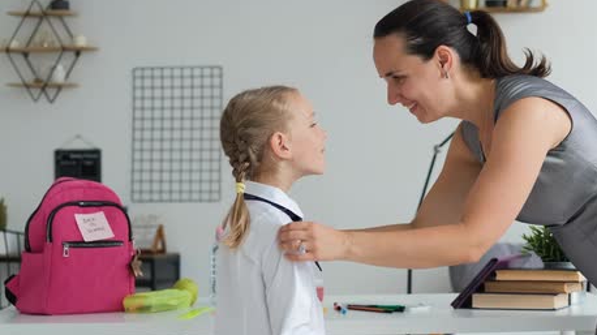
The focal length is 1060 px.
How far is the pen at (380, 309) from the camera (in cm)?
267.2
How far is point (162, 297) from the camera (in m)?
2.789
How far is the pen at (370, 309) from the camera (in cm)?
269.7
